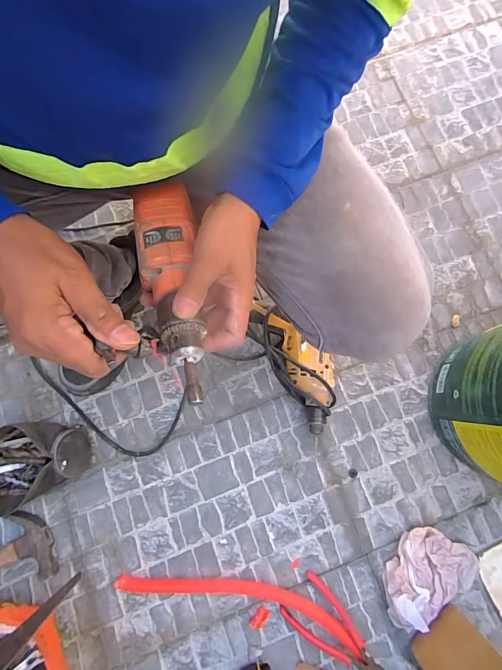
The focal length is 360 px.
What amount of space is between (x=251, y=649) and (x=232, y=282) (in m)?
0.617

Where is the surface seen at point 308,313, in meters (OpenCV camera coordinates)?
(0.063, -0.023, 0.396)

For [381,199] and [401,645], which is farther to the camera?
[401,645]

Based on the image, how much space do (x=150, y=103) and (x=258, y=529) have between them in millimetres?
626

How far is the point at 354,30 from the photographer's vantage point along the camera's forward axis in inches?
11.48

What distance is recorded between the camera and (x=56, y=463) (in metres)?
0.576

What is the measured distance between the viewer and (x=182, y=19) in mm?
187

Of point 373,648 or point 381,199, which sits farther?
point 373,648

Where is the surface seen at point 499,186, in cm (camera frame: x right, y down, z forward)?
(51.5, -30.8, 75.3)

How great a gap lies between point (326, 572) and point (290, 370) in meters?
0.345

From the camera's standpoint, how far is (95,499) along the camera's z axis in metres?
0.627

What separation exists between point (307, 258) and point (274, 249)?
0.117 feet

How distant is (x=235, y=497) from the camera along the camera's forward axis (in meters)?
0.632

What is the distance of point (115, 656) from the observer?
1.927 feet

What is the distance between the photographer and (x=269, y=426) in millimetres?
656

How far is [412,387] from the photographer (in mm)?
672

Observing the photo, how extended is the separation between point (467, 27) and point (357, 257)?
2.901 feet

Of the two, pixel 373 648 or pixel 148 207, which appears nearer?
pixel 148 207

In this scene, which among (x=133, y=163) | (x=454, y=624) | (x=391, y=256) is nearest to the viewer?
(x=133, y=163)

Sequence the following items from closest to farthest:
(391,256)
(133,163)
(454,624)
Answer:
1. (133,163)
2. (391,256)
3. (454,624)

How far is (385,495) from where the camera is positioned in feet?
2.096

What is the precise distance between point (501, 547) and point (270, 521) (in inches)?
15.63

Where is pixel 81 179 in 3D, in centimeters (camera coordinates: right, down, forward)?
(-14.1, -12.9, 30.1)
